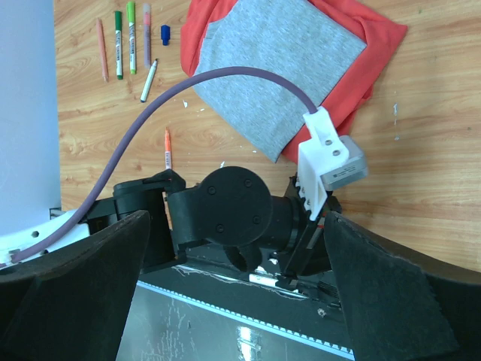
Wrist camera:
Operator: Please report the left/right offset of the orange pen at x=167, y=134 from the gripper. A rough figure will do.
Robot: Left by 123 mm.
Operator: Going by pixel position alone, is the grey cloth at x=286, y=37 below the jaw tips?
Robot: No.
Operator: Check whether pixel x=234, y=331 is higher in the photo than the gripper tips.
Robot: No.
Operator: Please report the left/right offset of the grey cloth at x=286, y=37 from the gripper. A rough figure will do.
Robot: Right by 65 mm.
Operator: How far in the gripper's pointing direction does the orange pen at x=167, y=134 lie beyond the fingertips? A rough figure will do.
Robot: 326 mm.
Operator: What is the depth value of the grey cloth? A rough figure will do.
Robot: 354 mm.
